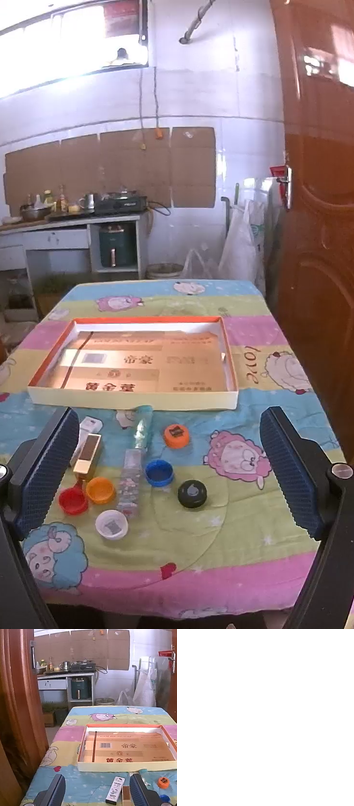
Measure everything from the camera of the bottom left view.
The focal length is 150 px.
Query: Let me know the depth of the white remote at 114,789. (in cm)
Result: 30.6 cm
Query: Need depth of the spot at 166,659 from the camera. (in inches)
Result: 79.6 in
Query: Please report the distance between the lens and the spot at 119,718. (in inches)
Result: 27.6 in
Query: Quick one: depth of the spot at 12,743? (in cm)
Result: 34.8 cm
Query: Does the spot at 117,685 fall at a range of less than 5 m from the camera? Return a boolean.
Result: true
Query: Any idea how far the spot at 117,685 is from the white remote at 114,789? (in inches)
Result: 82.8 in
